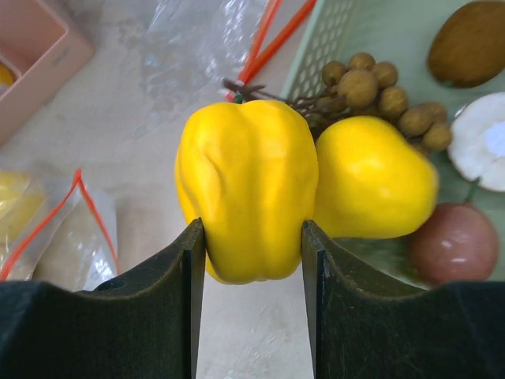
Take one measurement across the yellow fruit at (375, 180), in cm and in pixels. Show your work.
Real span ≈ 7.7 cm
Endpoints: (374, 238), (378, 118)
Span in the image = √((378 − 374)² + (238 − 118)²) = 120 px
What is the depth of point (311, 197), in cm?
14.6
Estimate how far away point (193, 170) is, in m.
0.13
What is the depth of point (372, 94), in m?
0.22
